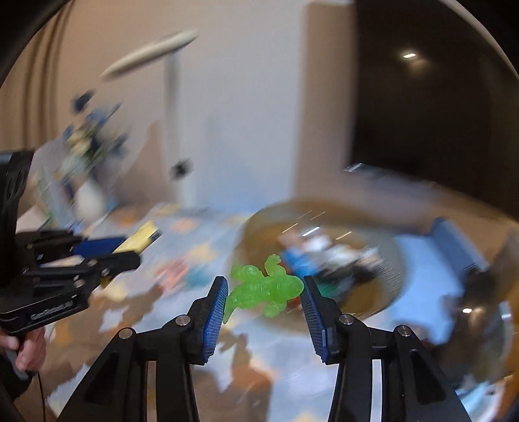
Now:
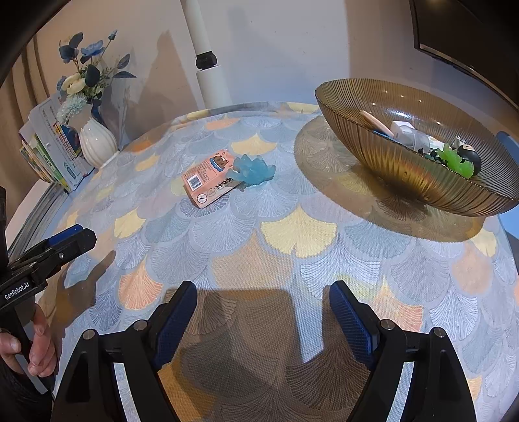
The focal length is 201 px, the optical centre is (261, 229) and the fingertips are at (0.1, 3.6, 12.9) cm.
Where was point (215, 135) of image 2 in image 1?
[180, 237]
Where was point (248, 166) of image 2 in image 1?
[196, 276]
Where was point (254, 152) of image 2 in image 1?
[205, 257]
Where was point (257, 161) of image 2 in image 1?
[205, 268]
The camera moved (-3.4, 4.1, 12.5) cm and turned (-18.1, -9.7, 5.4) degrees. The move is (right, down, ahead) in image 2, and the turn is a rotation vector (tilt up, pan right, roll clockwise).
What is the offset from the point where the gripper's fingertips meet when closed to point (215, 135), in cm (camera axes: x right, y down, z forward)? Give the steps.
In image 1: (180, 237)
Lens distortion: too large to triangulate
Estimated depth ~ 25.6 cm
Right of the camera ~ -6.6 cm
Down from the camera ~ -13.3 cm
Offset = (right, down, depth) - fingertips = (-6.6, -13.3, 25.6) - (0.1, 3.6, 12.9) = (-6.7, -16.9, 12.7) cm
Between the fingers? no
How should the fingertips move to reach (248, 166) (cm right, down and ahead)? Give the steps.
In image 1: (196, 276)
Lens distortion: too large to triangulate
Estimated depth ~ 17.6 cm
Right of the camera ~ -1.2 cm
Down from the camera ~ -5.7 cm
Offset = (right, down, depth) - fingertips = (-1.2, -5.7, 17.6) - (0.1, 3.6, 12.9) = (-1.3, -9.3, 4.7) cm
Between the fingers? no
